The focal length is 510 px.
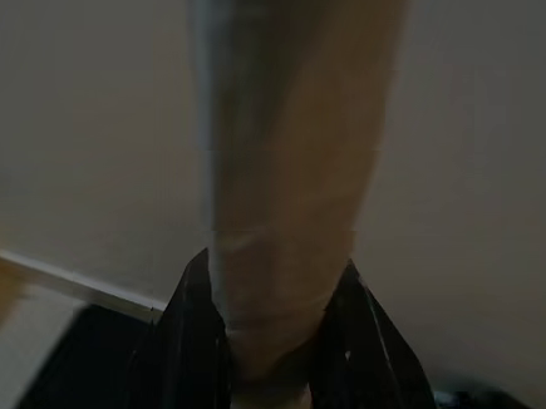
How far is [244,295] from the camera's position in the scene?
0.067 meters

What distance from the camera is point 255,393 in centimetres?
8.1

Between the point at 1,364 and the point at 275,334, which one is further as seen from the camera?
the point at 1,364

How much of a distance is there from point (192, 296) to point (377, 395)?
0.028 metres

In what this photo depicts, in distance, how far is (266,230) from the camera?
0.060 metres

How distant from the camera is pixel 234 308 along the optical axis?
0.070m

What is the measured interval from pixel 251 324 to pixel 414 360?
23 mm

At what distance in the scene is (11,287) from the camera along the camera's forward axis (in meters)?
0.903

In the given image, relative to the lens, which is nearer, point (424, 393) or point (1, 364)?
point (424, 393)

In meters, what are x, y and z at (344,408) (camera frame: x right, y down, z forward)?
(0.009, 0.026, 0.067)

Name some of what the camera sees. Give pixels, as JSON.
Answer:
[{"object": "broom", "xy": [285, 159]}]

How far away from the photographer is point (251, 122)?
0.202ft

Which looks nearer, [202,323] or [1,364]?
[202,323]

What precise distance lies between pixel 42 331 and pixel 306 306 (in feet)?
2.941

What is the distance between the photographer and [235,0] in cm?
5.4

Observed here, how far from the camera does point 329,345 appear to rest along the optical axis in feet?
0.239

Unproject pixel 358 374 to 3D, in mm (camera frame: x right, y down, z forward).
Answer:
(11, 22, 67)
